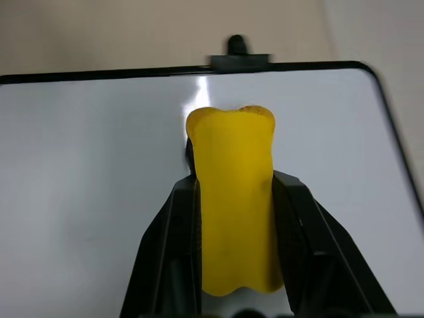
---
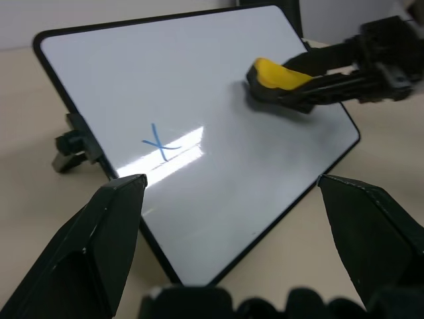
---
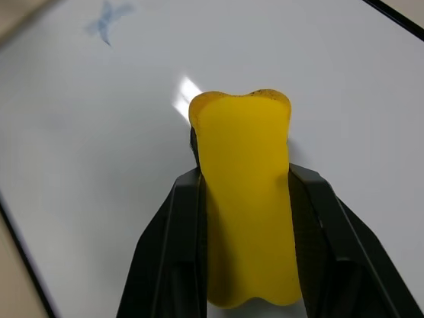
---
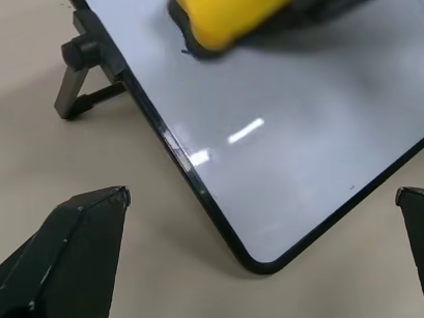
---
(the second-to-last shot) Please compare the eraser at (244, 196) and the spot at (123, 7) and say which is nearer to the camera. The eraser at (244, 196).
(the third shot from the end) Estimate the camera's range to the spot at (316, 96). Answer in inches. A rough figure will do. 8 inches.
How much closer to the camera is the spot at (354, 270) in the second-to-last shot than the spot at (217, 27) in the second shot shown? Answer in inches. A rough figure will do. 7 inches.
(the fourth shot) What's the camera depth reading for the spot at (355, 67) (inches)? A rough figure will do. 9 inches.
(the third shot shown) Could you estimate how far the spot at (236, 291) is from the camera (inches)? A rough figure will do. 3 inches.
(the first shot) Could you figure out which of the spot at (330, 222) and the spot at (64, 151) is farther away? The spot at (64, 151).
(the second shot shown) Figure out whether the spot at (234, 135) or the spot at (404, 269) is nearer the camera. The spot at (404, 269).
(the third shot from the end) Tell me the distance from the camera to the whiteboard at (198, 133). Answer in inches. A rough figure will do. 8 inches.
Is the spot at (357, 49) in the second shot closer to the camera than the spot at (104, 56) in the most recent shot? No.
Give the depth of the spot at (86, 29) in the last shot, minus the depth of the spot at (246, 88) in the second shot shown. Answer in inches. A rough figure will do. -3 inches.
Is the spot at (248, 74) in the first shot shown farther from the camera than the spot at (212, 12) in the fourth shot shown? No.
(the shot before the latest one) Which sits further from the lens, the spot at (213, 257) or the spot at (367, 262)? The spot at (213, 257).
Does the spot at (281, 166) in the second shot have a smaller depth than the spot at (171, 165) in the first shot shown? No.
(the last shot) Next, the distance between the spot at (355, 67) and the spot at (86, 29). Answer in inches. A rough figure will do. 5 inches.
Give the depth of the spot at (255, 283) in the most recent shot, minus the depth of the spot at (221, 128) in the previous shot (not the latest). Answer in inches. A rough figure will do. 4 inches.
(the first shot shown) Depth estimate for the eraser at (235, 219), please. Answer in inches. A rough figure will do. 3 inches.
